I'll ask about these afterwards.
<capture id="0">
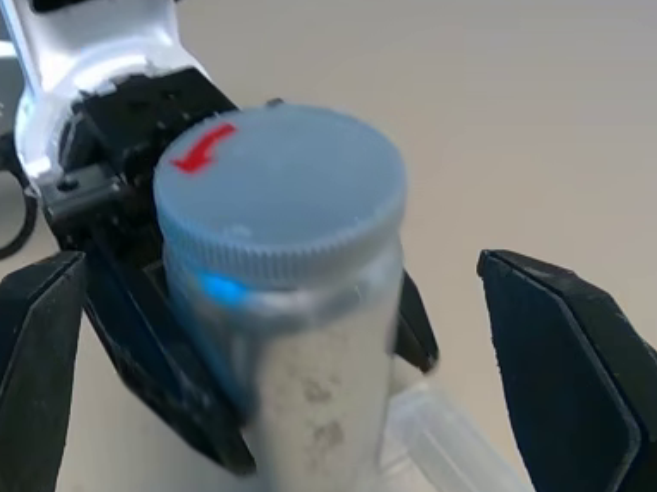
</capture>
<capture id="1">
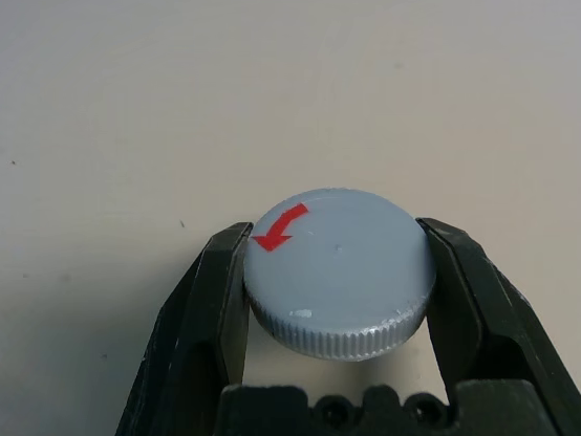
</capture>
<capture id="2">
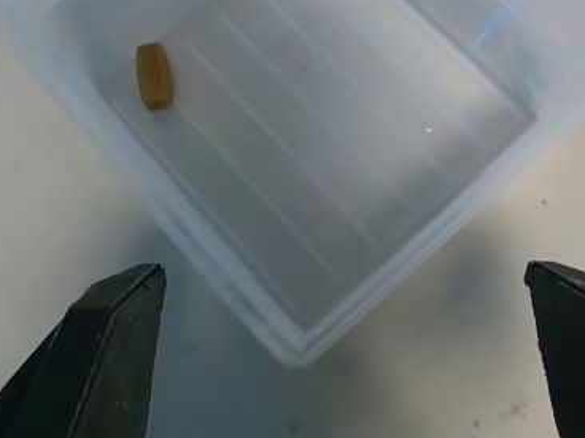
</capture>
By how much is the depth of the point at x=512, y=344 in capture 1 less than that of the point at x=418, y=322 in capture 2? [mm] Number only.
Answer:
90
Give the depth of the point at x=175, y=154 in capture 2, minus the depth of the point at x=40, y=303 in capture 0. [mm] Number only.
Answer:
90
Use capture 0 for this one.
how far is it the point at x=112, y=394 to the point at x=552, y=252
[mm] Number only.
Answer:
260
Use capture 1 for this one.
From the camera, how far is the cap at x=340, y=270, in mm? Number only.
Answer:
105
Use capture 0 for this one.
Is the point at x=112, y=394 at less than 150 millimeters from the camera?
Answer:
no
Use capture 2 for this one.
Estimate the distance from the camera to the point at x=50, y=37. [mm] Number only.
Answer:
206
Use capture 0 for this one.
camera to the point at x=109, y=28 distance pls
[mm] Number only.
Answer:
182
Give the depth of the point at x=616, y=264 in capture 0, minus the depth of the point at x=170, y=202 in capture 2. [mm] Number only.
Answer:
223
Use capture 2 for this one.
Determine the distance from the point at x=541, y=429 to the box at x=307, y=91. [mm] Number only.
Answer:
115
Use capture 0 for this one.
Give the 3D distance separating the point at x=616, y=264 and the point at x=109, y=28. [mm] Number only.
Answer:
322
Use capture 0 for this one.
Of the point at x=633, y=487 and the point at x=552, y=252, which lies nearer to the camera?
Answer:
point at x=633, y=487
